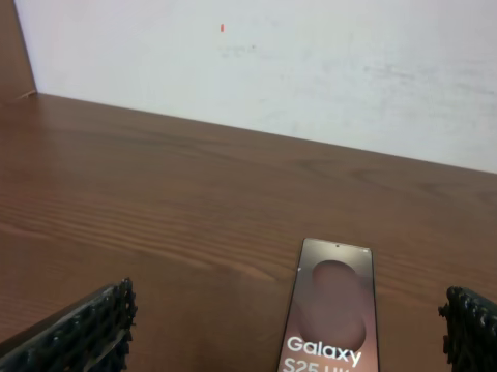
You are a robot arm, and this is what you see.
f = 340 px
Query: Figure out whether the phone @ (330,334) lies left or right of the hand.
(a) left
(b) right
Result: (b) right
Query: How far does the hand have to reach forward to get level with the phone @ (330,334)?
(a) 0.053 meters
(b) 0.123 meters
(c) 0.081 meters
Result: (b) 0.123 meters
